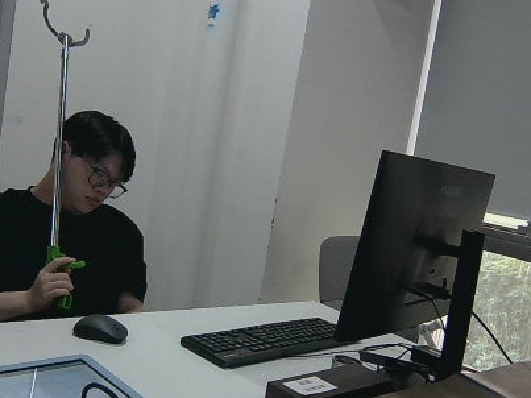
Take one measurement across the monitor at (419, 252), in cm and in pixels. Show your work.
Actual span ≈ 31.6 cm
Opposite edges: (402, 331), (440, 163)
Apparent span = √((440 - 402)² + (331 - 163)²) = 172 px
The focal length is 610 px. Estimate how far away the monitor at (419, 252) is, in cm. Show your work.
Distance from the camera = focal length · actual span / apparent span = 610 · 31.6 / 172 = 112.1 cm
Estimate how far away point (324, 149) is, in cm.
249.8
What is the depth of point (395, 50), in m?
2.679
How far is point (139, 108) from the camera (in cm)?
267.6
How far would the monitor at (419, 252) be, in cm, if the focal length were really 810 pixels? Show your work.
Distance from the camera = focal length · actual span / apparent span = 810 · 31.6 / 172 = 148.8 cm
